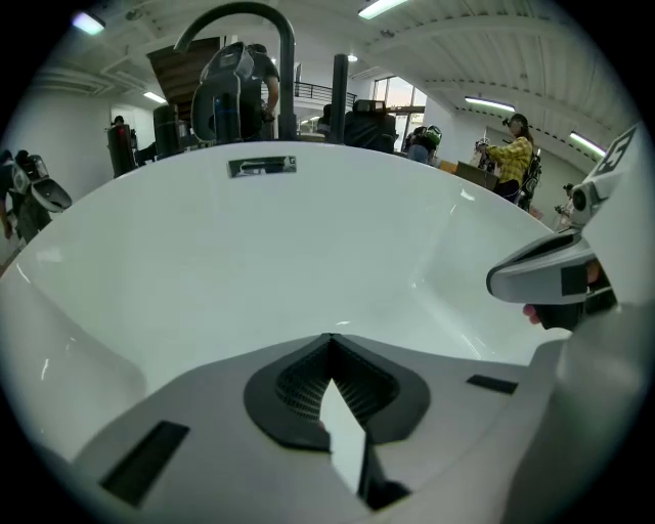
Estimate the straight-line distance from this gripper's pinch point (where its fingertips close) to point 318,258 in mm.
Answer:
241

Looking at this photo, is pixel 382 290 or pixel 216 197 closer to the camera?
pixel 216 197

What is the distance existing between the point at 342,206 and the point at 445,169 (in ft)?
18.558

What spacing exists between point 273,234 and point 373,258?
281 mm

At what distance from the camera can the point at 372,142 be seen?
4.116 ft

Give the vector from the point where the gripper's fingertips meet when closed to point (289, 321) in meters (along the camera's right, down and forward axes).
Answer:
(-0.114, 0.111, 0.278)

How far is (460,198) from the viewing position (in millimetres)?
487

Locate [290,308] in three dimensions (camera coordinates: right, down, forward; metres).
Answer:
(-0.098, 0.121, 0.371)

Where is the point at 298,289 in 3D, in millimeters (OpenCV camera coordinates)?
(-73, 69, 358)

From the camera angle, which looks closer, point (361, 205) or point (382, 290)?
point (361, 205)

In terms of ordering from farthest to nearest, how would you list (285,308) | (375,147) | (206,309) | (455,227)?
1. (375,147)
2. (455,227)
3. (285,308)
4. (206,309)

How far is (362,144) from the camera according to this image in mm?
1290

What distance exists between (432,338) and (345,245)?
18.34 inches

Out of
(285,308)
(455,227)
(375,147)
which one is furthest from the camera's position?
(375,147)

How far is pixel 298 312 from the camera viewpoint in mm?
391

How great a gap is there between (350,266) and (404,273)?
28.2cm

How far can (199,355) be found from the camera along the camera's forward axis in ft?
0.948

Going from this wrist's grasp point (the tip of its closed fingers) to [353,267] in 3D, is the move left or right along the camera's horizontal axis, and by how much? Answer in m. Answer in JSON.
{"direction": "right", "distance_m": 0.058}

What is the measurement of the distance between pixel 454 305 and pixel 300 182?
668mm

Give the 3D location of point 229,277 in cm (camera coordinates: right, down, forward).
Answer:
(-18.8, 3.4, 26.2)

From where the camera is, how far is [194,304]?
242 millimetres

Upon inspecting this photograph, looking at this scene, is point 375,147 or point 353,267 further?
point 375,147

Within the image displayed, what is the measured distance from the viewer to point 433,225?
513 mm

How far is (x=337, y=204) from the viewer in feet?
0.983

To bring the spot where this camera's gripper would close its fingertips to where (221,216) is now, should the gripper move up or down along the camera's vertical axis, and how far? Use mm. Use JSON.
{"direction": "up", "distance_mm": 122}

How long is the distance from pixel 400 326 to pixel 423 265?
0.268m

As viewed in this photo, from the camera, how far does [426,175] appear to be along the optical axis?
0.386 meters
